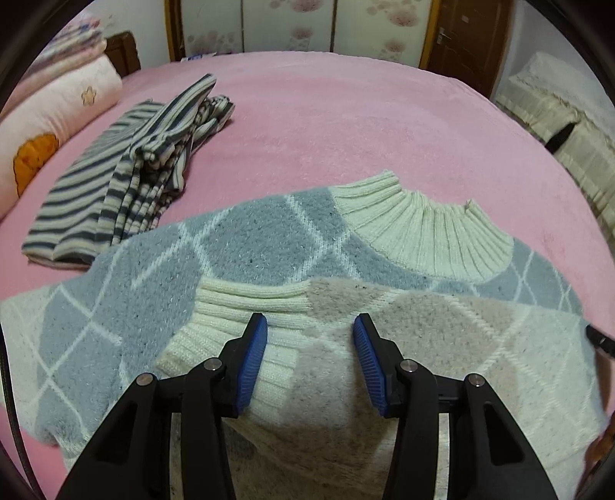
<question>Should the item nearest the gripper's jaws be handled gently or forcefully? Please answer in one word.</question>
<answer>Gently</answer>
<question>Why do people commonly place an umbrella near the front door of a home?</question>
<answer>They do so in order that it may be easily taken when leaving in the rain.</answer>
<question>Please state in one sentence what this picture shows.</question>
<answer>The picture shows a grey and cream knitted sweater with a diamond pattern, partly folded on a pink bed in front of a gripper with blue-lined jaws.</answer>
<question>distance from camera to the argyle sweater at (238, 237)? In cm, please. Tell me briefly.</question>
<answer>The depth of the argyle sweater at (238, 237) is 14.2 cm.</answer>
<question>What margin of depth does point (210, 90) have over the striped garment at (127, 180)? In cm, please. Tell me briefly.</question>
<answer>Point (210, 90) is farther from the camera than the striped garment at (127, 180) by 7.1 cm.</answer>
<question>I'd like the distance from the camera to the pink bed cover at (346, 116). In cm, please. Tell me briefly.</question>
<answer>The distance from the camera to the pink bed cover at (346, 116) is 28.2 cm.</answer>
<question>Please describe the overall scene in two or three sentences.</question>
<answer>The scene is a bedroom with a bed covered in plain pink fabric, on which a patterned knitted sweater lies partly folded near the gripper. A crumpled striped cloth item lies to the left, close to a white pillow with an orange decoration. In the background are pale panels with a floral design and a brown wooden door.</answer>
